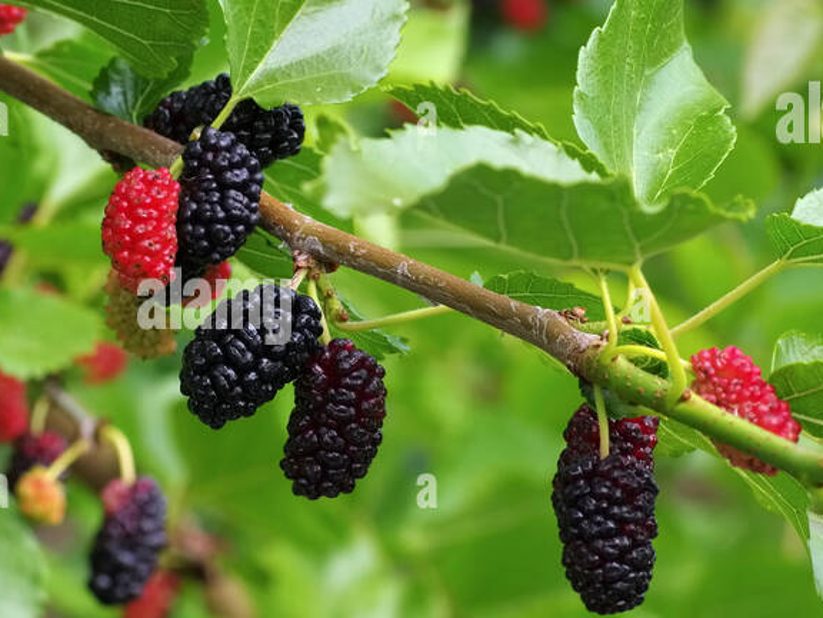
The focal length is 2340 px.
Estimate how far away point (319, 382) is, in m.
0.261
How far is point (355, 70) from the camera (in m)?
0.266
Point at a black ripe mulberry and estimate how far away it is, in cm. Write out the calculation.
Position in the image: (606, 509)
Edge pixels: (592, 408), (609, 614)
Apparent size = sqrt((609 - 592)^2 + (614 - 408)^2) = 207 px
Actual size: about 2.2 cm
Distance = focal length * actual size / apparent size = 2340 * 2.2 / 207 = 24.9 cm
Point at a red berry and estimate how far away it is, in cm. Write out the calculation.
Position in the image: (742, 398)
Edge pixels: (707, 349), (773, 474)
Apparent size = sqrt((773 - 707)^2 + (474 - 349)^2) = 141 px
Actual size: about 1.5 cm
Distance = focal length * actual size / apparent size = 2340 * 1.5 / 141 = 24.9 cm
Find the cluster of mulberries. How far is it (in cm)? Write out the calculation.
Position in the image: (196, 193)
Edge pixels: (107, 316), (256, 105)
Apparent size = sqrt((256 - 107)^2 + (316 - 105)^2) = 258 px
Actual size: about 2.8 cm
Distance = focal length * actual size / apparent size = 2340 * 2.8 / 258 = 25.4 cm
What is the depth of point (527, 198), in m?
0.225
